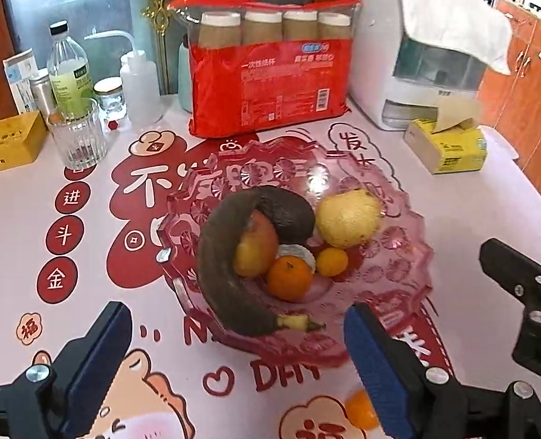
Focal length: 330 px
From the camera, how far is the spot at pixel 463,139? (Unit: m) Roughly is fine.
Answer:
0.50 m
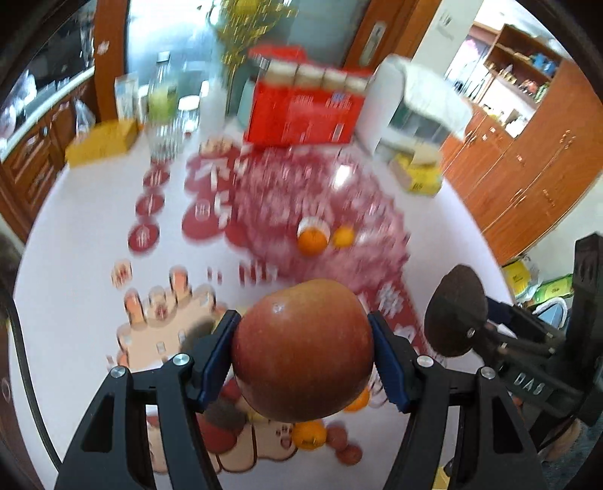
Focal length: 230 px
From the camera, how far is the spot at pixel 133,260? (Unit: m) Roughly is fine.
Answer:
0.27 m
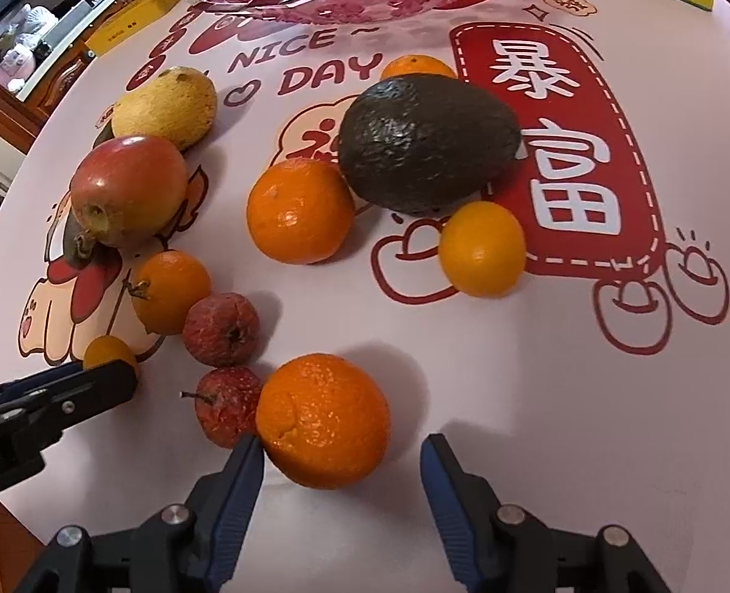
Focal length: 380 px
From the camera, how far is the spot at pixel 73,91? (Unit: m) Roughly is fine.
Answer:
0.43 m
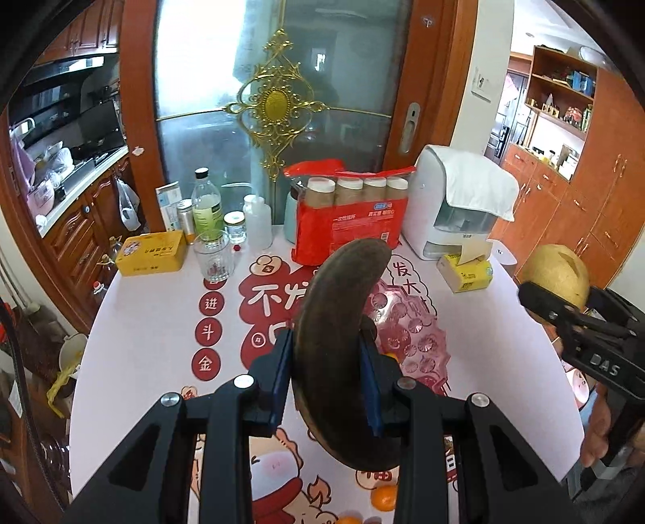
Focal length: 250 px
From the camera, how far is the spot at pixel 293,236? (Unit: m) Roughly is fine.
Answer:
0.60 m
